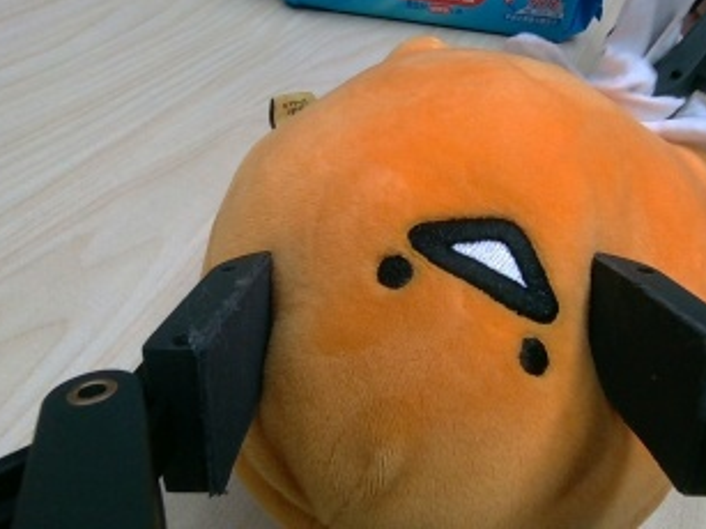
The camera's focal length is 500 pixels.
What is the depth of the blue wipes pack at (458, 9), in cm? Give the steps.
Physical size ≈ 17.1 cm
Opposite edges: (332, 9), (599, 9)
Size in the image = 599 - 332 = 267 px
Depth = focal length × physical size / size in the image = 500 × 17.1 / 267 = 32.0 cm
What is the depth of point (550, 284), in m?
0.086
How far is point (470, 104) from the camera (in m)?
0.091
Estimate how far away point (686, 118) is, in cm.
14.4
